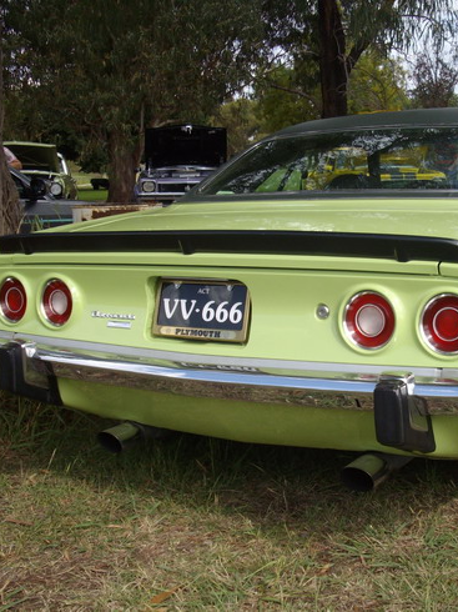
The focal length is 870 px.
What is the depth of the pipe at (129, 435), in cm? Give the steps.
Edge pixels: (105, 449), (162, 429)
Real size: about 18.7 cm
Size in the image = sqrt((162 - 105)^2 + (449 - 429)^2) = 60 px
Depth = focal length * real size / size in the image = 870 * 18.7 / 60 = 271.1 cm
